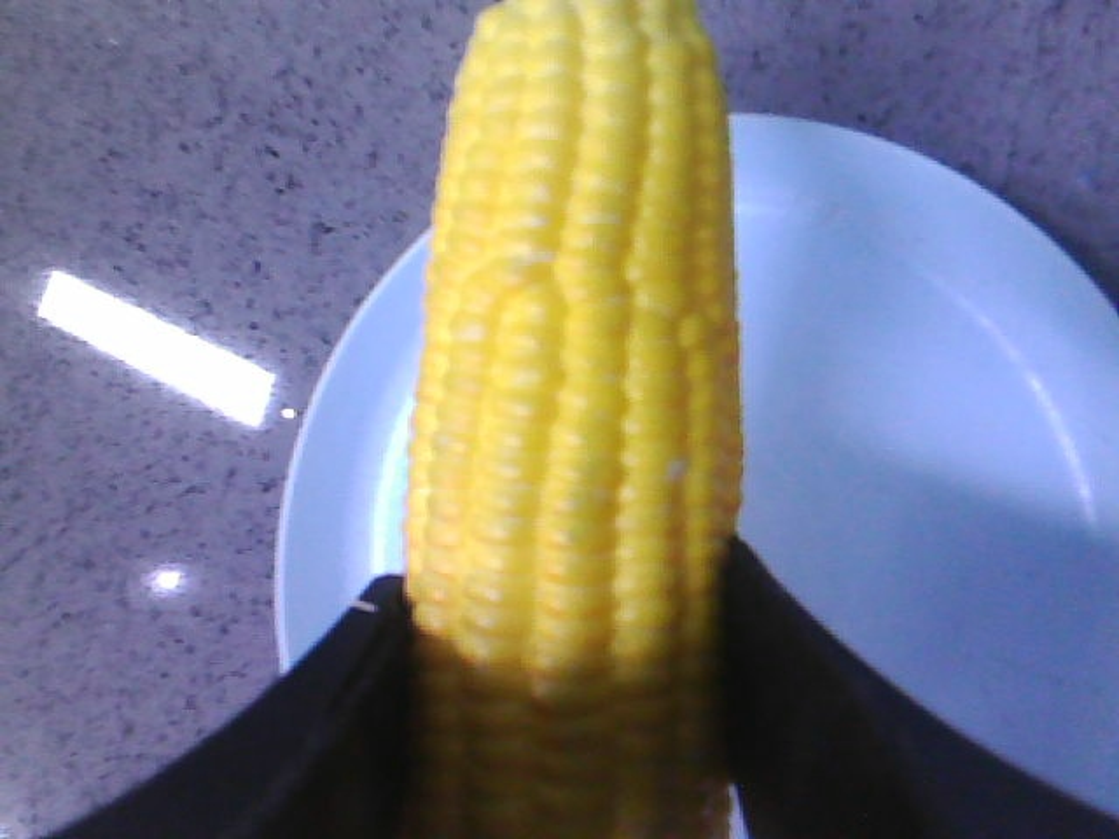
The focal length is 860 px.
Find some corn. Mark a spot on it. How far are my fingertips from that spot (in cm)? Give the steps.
Where the fingertips would meet: at (576, 635), depth ≈ 11.7 cm
Corn: at (577, 453), depth ≈ 9.4 cm
Ahead = object depth − fingertip depth = 9.4 − 11.7 = -2.3 cm
Right of the fingertips ≈ 0.0 cm
Down from the fingertips ≈ -2.6 cm
Straight-line distance = √(ahead² + right² + down²) = √((-2.3)² + 0.0² + (-2.6)²) = 3.5 cm
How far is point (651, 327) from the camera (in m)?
0.098
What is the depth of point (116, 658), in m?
0.254
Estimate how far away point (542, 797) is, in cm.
8.8
